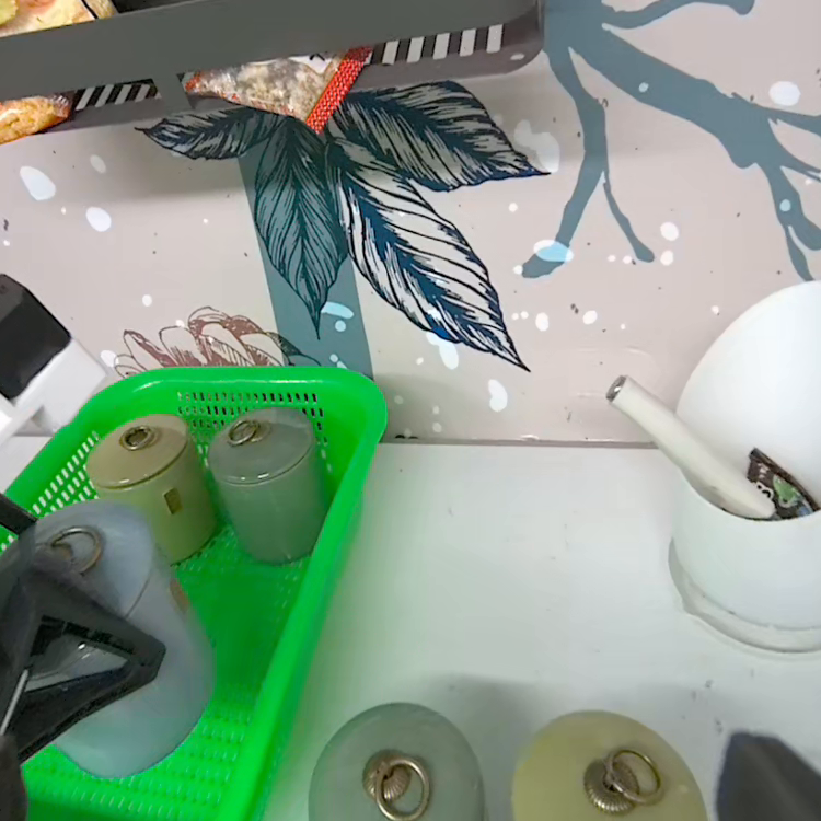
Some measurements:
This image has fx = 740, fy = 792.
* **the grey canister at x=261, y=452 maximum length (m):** 0.11
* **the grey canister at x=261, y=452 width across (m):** 0.08
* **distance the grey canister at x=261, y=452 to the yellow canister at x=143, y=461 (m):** 0.09
